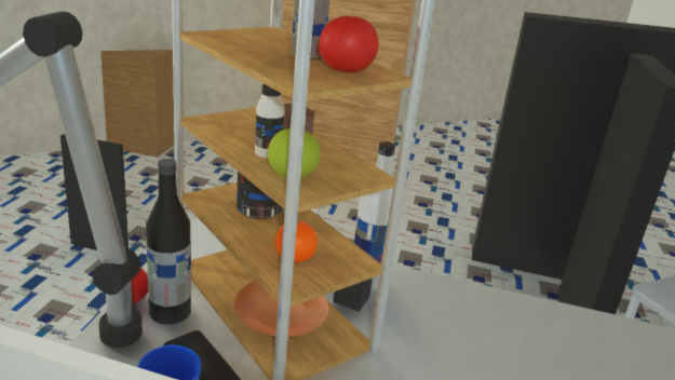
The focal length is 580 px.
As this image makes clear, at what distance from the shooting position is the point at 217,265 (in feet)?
3.887

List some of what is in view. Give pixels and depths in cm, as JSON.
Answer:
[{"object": "bottle", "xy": [268, 119], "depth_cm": 88.6}]

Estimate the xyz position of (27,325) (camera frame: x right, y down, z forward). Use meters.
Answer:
(-1.235, 0.543, 2.239)

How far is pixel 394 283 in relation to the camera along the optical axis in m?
1.216

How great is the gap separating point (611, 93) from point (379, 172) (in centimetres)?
202.0

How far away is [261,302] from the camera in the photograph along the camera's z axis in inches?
42.76

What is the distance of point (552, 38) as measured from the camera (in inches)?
99.12

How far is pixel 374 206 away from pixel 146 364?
0.493 m

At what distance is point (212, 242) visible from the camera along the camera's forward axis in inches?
50.28

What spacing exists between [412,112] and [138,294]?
59.0 cm

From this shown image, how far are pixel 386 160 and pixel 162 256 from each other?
0.437 metres

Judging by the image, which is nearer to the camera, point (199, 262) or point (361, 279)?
point (361, 279)

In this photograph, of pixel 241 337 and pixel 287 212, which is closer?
pixel 287 212

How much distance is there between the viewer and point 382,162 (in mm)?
1087

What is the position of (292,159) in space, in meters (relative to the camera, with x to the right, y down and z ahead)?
(-0.058, -0.039, 0.735)

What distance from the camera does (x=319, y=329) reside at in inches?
41.12

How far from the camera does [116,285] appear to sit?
900 millimetres

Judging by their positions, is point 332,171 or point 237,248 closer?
point 332,171
